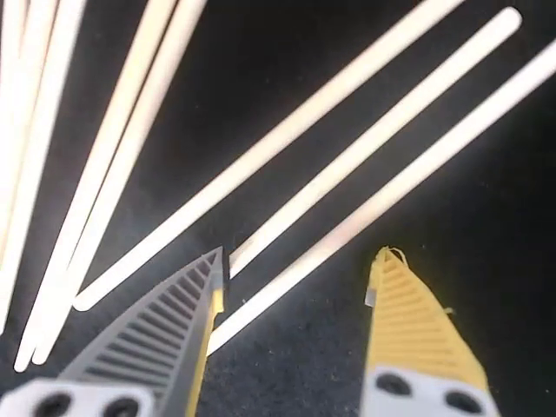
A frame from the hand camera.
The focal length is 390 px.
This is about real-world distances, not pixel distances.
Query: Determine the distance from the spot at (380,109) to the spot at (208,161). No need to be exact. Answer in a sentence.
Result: It's about 5 cm.
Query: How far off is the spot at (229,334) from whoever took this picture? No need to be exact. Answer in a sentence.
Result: I'd estimate 14 cm.
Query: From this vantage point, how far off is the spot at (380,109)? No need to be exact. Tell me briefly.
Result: 12 cm from the camera.
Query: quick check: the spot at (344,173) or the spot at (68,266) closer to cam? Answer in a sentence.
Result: The spot at (344,173) sits closer.
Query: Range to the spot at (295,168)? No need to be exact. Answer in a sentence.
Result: The camera is 12 cm from the spot at (295,168).
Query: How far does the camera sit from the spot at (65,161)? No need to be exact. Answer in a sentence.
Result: I'd estimate 13 cm.
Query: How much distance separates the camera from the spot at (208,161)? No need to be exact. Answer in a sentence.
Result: It's about 13 cm away.
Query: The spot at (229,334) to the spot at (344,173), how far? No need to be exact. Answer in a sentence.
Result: They're about 7 cm apart.
